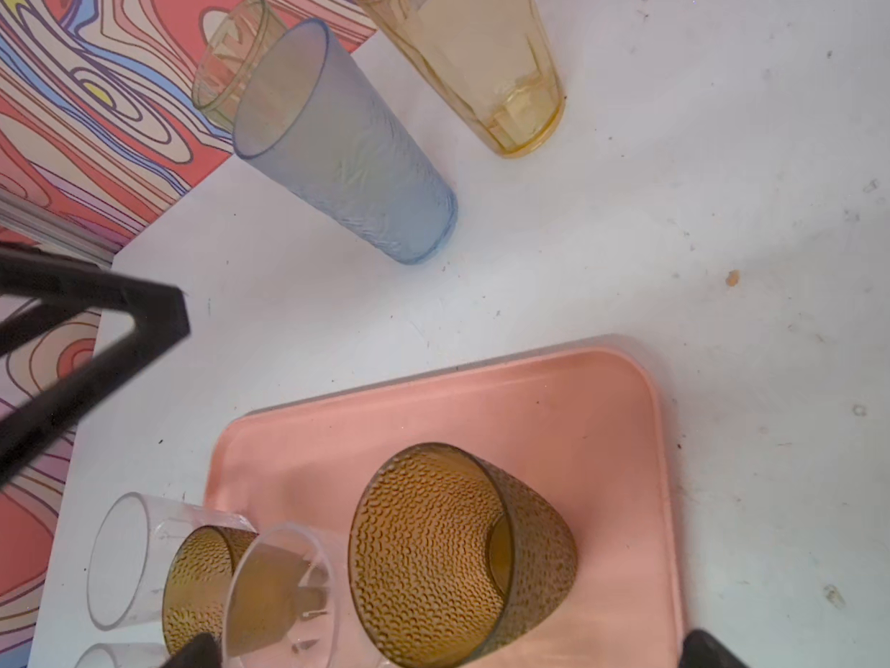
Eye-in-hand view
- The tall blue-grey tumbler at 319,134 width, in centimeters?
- 7.3 centimeters.
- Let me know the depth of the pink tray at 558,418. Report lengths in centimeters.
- 27.0 centimeters.
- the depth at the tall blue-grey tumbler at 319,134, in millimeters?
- 256 millimeters.
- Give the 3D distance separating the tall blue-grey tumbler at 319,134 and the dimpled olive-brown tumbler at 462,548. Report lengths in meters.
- 0.219 meters.
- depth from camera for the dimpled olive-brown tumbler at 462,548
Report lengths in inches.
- 10.0 inches.
